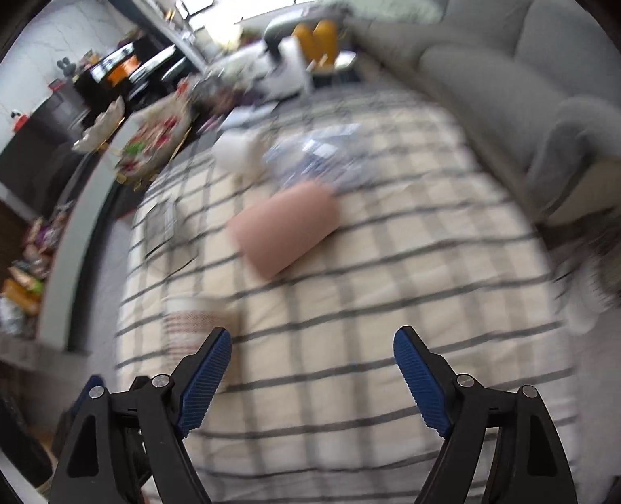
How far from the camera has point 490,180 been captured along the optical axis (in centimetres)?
25.3

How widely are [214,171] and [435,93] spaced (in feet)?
3.187

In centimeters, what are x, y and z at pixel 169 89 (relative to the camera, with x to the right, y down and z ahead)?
(-145.6, -171.1, 187.3)

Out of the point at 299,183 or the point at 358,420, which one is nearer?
the point at 358,420

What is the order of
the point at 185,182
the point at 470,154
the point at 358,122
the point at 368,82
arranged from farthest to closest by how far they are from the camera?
the point at 368,82
the point at 185,182
the point at 358,122
the point at 470,154

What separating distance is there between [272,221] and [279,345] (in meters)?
0.120

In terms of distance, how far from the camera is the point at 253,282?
0.898 feet

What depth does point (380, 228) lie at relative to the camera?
264 millimetres

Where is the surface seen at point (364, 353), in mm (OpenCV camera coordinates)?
(49, 92, 209)

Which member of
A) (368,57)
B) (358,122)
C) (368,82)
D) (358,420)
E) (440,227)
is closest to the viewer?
(358,420)

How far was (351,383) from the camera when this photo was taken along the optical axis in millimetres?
198

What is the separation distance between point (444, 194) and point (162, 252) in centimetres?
40.3

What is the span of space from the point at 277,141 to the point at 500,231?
0.350 meters

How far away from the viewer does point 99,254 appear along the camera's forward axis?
1.264 metres

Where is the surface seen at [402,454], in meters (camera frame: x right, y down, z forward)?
(0.082, 0.176, 0.154)

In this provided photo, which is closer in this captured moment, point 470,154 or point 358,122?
point 470,154

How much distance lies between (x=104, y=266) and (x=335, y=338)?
1699mm

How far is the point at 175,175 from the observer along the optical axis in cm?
43.5

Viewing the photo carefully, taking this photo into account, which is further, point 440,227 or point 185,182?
point 185,182

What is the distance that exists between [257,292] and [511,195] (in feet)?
2.529

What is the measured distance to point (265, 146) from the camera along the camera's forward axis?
0.327m

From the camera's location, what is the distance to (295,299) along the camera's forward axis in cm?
25.1

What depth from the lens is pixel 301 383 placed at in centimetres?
20.9
